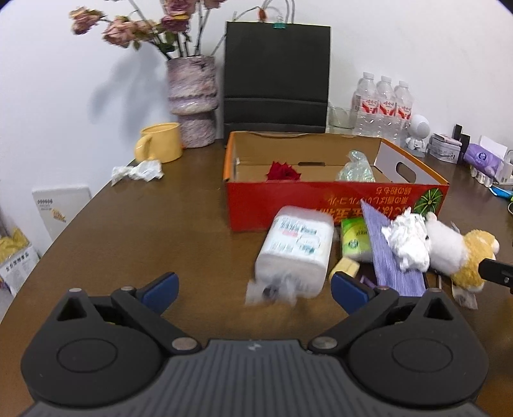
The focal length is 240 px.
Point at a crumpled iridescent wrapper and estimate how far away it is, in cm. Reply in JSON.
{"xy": [355, 168], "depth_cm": 36.0}
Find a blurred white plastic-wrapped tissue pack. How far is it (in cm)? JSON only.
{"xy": [295, 251], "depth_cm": 20.8}
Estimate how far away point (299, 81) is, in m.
0.506
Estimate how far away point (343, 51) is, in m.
0.543
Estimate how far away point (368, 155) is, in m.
0.485
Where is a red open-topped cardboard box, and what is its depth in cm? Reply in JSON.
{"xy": [321, 200], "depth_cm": 27.5}
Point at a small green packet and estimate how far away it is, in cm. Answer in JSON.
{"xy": [354, 238], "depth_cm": 25.2}
